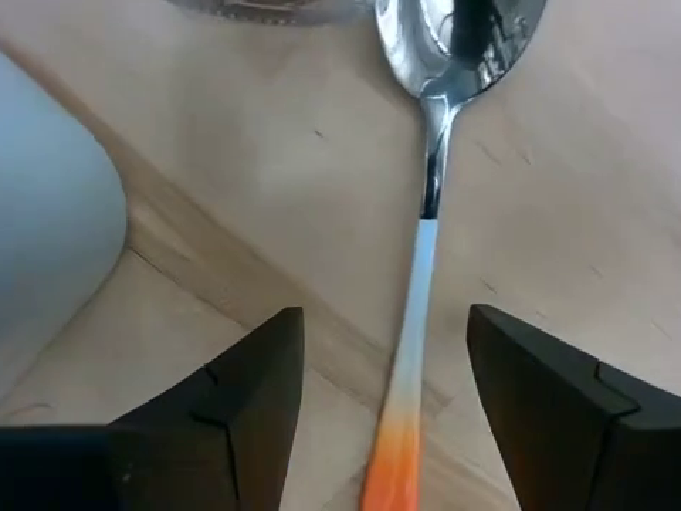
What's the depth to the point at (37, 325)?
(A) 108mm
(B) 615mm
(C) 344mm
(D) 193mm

A

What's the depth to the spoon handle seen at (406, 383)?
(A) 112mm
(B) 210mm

A

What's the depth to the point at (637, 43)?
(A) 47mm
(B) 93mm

B

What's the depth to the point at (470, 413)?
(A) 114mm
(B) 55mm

A

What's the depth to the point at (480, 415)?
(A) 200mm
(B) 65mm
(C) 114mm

C

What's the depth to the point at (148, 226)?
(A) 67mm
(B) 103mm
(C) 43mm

B

